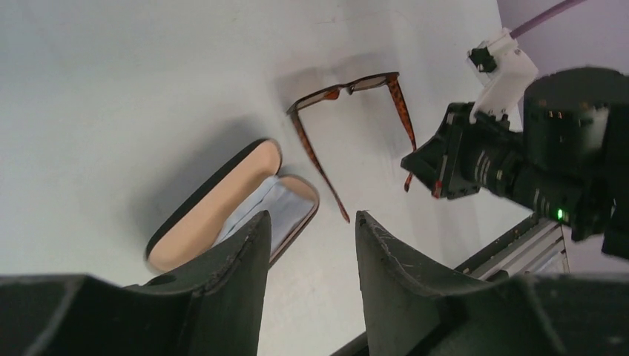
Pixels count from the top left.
Estimate depth: the case near 216,201. Use cm.
Answer:
About 31.1 cm.
How far should you strafe to line up with the case near 216,201 (cm)?
Answer:
9.6 cm to the left.
